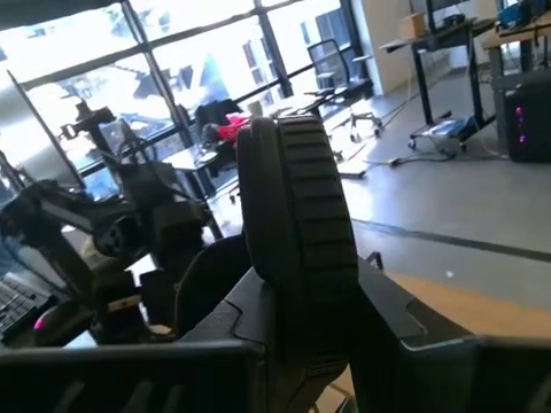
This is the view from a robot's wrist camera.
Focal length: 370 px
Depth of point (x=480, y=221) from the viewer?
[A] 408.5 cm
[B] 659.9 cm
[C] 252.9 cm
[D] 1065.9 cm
[C]
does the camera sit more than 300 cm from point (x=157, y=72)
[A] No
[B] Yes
[B]
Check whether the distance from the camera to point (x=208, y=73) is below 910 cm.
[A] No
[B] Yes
[B]
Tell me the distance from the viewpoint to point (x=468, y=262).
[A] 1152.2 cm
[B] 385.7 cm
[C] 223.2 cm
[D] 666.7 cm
[C]
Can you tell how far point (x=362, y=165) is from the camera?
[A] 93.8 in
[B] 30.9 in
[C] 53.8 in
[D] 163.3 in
[D]
